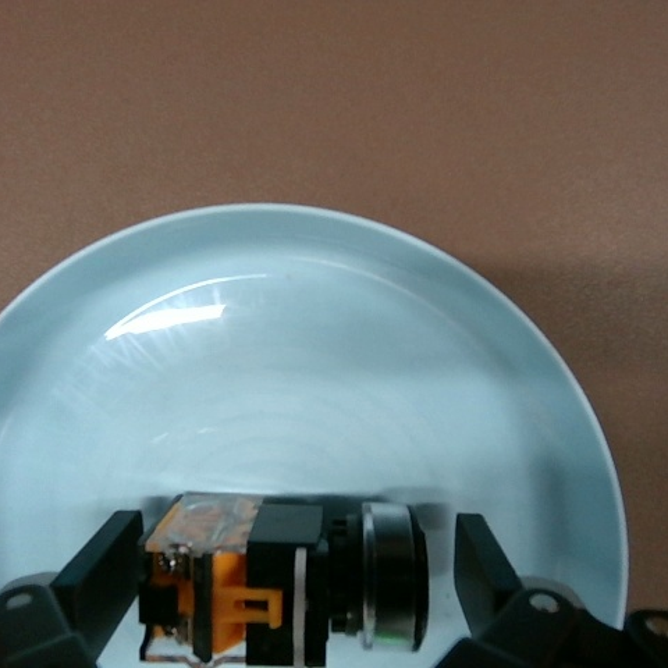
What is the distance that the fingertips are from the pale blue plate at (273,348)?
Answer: The gap is 0.063 meters.
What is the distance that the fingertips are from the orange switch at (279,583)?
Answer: The gap is 0.044 meters.
